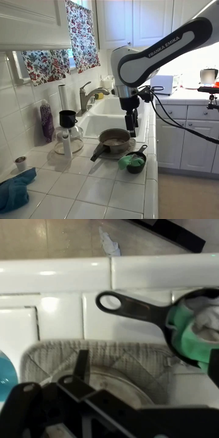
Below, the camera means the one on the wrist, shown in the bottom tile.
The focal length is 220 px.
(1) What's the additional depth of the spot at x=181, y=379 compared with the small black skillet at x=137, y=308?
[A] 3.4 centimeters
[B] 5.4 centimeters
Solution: B
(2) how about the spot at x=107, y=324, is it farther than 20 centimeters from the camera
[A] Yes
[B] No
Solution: A
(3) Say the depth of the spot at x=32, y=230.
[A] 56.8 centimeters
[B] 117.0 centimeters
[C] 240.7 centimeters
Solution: B
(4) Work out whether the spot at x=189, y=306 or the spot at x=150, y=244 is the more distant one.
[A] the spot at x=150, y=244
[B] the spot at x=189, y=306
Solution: A
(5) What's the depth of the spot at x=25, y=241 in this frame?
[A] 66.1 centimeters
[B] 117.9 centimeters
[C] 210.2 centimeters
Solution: B
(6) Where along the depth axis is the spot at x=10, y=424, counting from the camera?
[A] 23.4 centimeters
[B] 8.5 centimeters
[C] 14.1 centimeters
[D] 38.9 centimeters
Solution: B
